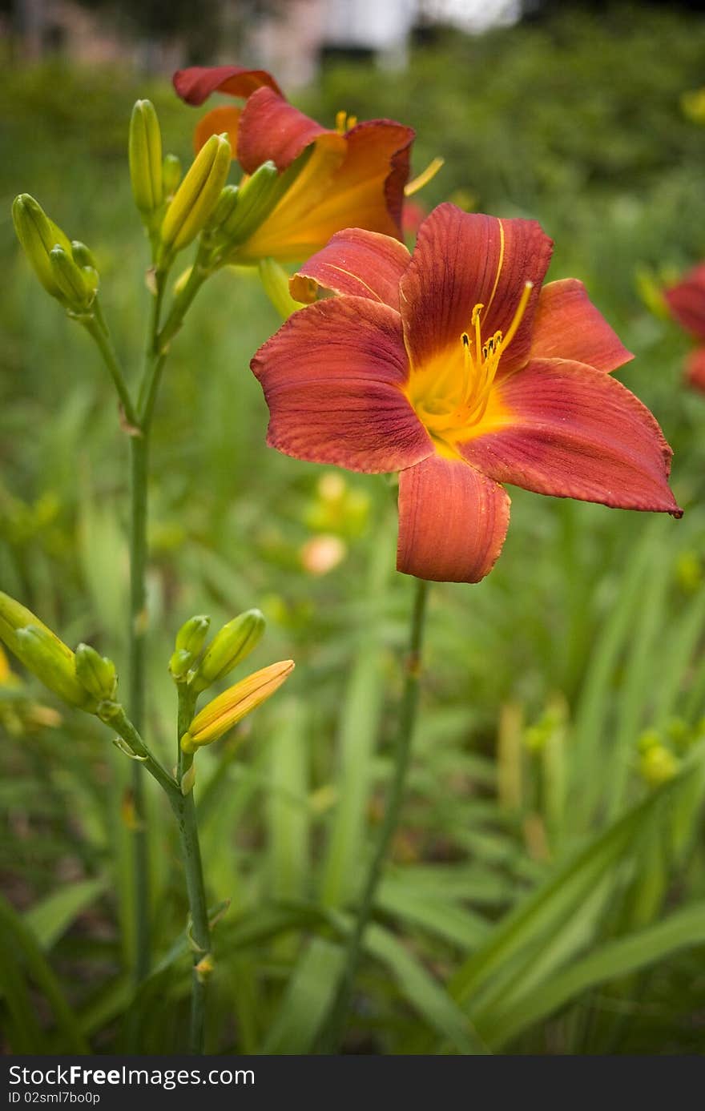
Checking: how far is the lily petal near (574, 439) from my camera right now?
A: 0.56 m B: 0.16 m C: 0.30 m
Answer: C
How far would I have to move to get from the lily petal near (574, 439) to the flower stem branch near (386, 826) in a straight line?
A: 0.27 m B: 0.14 m
Answer: B
How much farther into the scene does the flower stem branch near (386, 826) lie than the spot at (581, 468)?
A: 0.15 m B: 0.08 m
Answer: B
